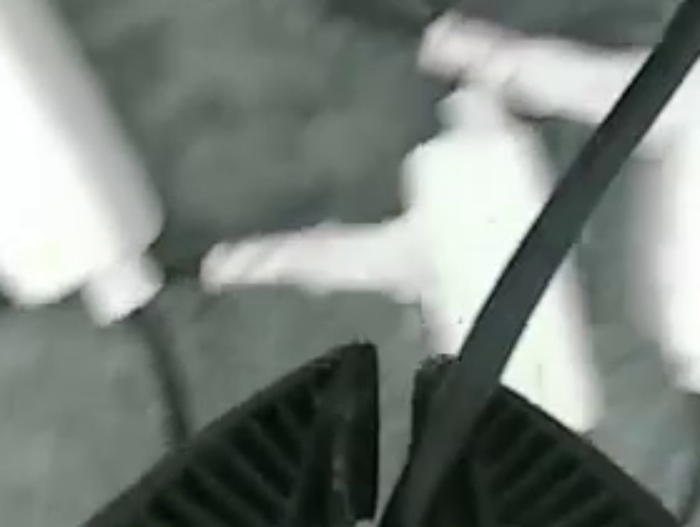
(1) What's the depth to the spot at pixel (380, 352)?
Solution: roughly 21 centimetres
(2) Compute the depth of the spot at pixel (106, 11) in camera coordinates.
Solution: roughly 19 centimetres
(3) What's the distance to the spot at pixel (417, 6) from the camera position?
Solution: roughly 19 centimetres
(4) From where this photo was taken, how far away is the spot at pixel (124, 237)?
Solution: roughly 19 centimetres
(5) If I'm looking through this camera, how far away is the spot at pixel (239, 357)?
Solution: roughly 21 centimetres
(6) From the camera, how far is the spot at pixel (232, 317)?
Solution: roughly 21 centimetres
